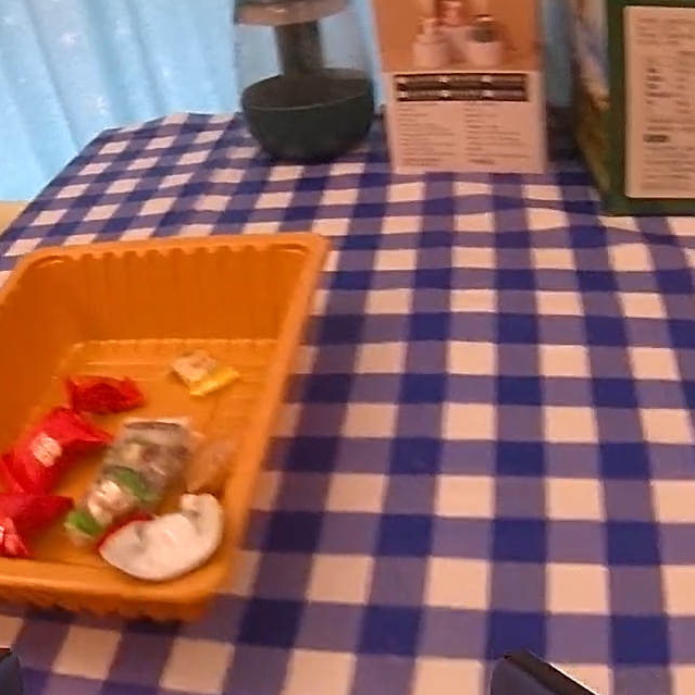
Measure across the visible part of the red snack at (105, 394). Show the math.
True span ≈ 4.7 cm
Opposite edges: (67, 394), (143, 394)
Apparent span = 143 − 67 = 76 px
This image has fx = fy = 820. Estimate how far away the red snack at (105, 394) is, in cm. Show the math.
Depth = focal length × true span ÷ apparent span = 820 × 4.7 ÷ 76 = 50.7 cm
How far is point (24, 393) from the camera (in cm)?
51.2
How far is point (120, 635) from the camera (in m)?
0.384
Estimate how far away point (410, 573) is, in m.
0.378
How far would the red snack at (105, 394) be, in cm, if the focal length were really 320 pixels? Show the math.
Depth = focal length × true span ÷ apparent span = 320 × 4.7 ÷ 76 = 19.8 cm
